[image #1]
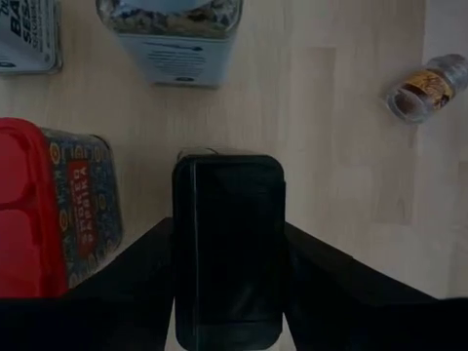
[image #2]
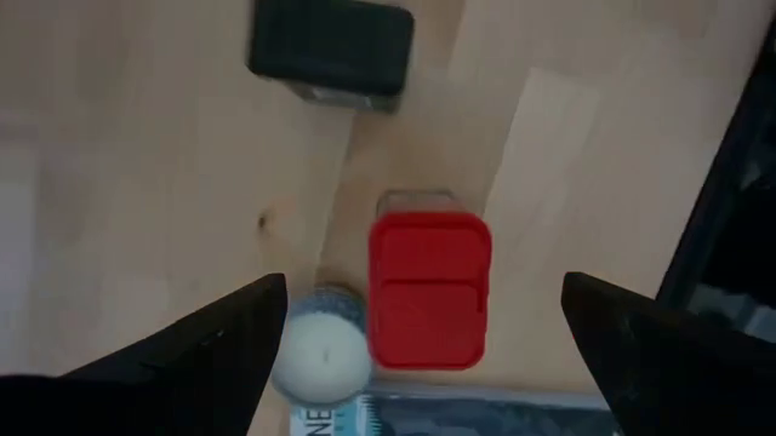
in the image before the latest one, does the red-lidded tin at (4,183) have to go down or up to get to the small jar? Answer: up
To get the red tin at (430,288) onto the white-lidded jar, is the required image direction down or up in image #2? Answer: down
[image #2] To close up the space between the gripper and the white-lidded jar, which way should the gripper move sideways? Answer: left
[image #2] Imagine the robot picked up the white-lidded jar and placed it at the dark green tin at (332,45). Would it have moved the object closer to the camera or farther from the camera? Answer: closer
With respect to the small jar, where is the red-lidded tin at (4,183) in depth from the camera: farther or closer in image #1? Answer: closer
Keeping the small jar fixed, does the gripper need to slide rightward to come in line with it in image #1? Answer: Yes
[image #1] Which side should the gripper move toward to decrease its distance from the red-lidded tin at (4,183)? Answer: left
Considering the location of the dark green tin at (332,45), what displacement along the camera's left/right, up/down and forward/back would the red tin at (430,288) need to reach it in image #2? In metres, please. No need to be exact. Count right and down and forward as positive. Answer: (-0.03, -0.09, -0.02)
